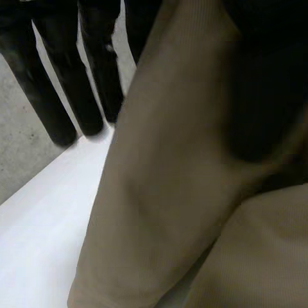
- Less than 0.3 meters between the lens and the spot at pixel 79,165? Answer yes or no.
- No.
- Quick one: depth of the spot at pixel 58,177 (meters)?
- 0.451 meters.
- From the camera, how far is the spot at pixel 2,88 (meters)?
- 0.541 meters.
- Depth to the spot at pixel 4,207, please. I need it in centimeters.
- 47.7 centimeters.
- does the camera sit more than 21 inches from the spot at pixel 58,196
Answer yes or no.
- No.
